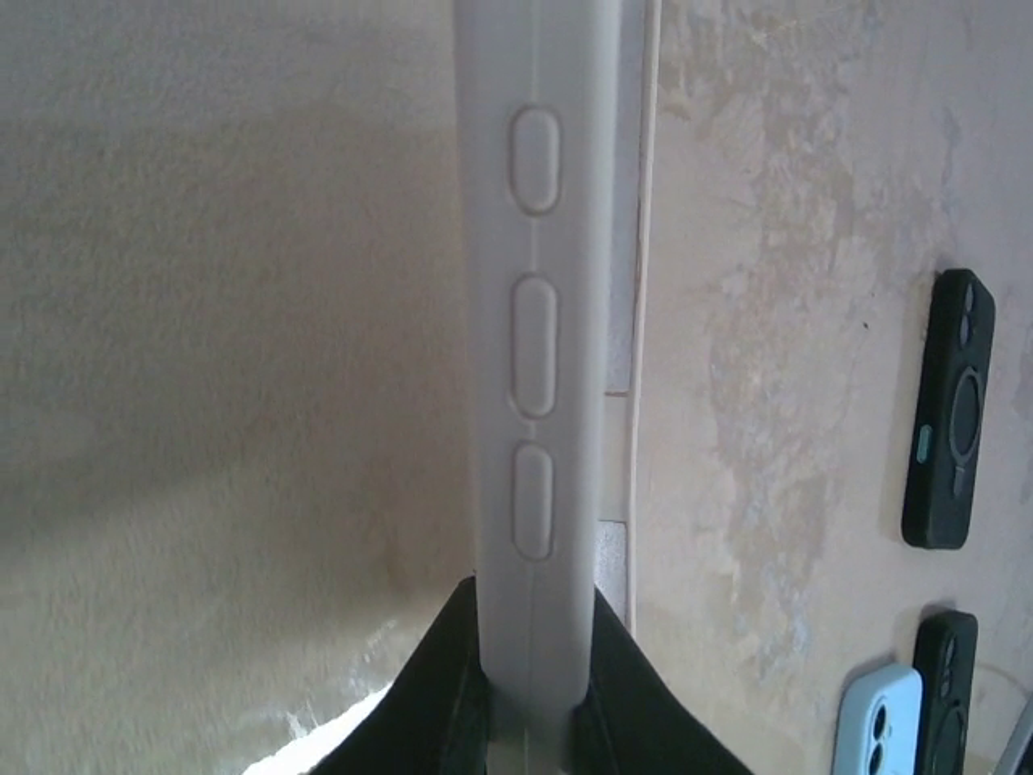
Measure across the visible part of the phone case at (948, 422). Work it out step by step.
True size ≈ 14.8 cm
Opposite edges: (932, 547), (968, 270)
Size in the image = √((968 − 932)² + (547 − 270)²) = 279 px
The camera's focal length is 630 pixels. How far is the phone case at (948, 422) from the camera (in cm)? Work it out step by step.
Distance = focal length × true size ÷ size in the image = 630 × 14.8 ÷ 279 = 33.4 cm
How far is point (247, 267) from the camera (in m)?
0.11
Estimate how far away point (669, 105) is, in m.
0.18
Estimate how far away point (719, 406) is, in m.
0.21
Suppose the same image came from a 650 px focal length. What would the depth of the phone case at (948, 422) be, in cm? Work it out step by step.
Distance = focal length × true size ÷ size in the image = 650 × 14.8 ÷ 279 = 34.5 cm
